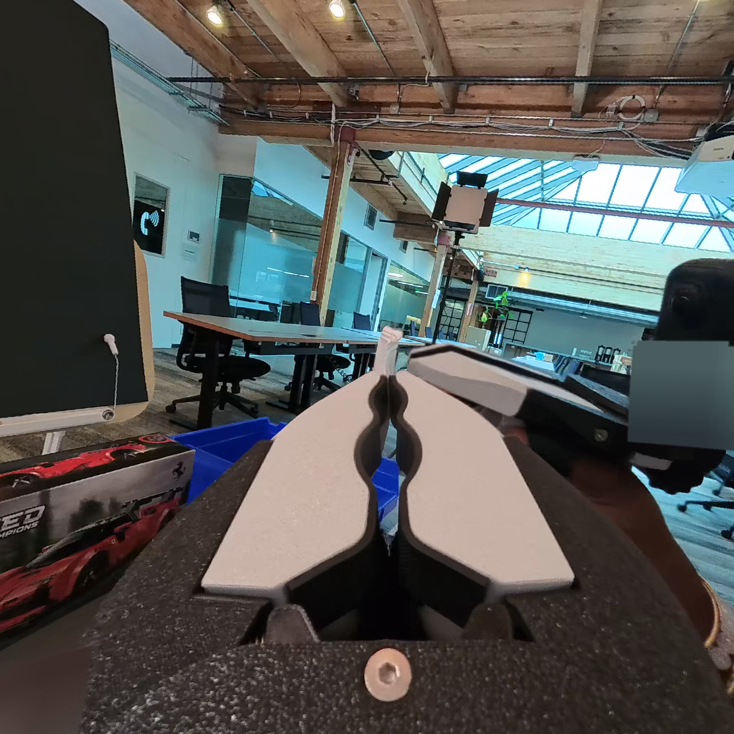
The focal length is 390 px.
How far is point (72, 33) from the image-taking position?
48.0cm

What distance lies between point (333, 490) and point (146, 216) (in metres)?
5.781

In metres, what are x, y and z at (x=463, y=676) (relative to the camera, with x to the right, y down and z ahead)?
(0.012, 0.039, 0.045)

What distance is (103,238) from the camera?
0.484 m

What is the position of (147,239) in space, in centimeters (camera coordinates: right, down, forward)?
(-259.9, -147.4, 503.7)

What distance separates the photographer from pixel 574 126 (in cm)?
378.9

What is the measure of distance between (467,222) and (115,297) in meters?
2.058

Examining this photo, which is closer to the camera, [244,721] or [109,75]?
[244,721]

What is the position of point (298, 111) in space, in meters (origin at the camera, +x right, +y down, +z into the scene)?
(-0.793, -3.001, 5.068)

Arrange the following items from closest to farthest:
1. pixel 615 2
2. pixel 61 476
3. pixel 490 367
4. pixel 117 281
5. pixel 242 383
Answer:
pixel 490 367 → pixel 61 476 → pixel 117 281 → pixel 615 2 → pixel 242 383

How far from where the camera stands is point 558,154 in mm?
3952

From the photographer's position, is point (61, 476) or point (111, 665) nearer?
point (111, 665)

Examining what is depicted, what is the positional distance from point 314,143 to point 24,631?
18.186 feet

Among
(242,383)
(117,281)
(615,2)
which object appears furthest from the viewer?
(242,383)

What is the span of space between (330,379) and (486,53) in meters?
3.384

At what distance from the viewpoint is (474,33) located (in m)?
3.534

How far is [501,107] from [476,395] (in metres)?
4.941

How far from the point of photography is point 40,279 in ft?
1.391

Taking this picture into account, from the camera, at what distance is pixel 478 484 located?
79 mm

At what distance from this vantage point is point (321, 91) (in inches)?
192.64

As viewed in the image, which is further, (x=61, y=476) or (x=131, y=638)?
(x=61, y=476)

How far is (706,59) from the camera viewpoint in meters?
3.142

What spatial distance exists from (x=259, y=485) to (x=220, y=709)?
0.042 metres
